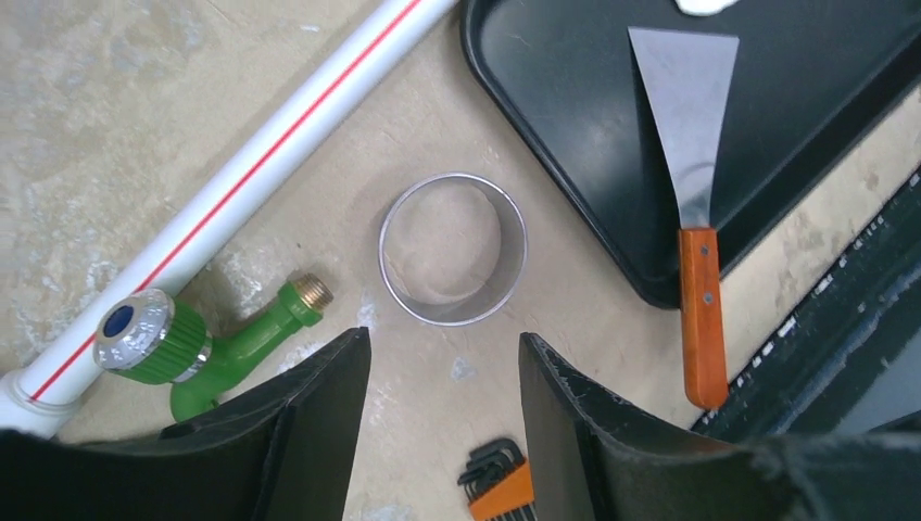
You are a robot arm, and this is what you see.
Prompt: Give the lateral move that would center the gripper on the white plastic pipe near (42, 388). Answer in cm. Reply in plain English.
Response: The horizontal offset in the image from the tool tip to the white plastic pipe near (42, 388) is 18.7 cm to the left.

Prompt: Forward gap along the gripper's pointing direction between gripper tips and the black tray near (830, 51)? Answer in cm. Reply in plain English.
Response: The fingertips would draw level with the black tray near (830, 51) after a forward move of 25.1 cm.

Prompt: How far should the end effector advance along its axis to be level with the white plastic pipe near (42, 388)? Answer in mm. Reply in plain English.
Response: In the gripper's forward direction, the gap from the tips to the white plastic pipe near (42, 388) measures 19 mm.

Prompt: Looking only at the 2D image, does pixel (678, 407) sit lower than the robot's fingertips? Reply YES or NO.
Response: YES.

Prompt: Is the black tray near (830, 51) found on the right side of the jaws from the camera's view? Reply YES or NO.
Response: YES.

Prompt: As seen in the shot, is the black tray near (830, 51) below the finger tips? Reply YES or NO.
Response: NO.

